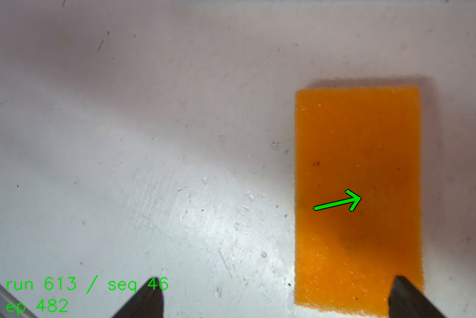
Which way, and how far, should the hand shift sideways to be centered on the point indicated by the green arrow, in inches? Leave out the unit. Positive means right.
2.0
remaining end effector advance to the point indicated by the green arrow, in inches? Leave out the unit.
2.5
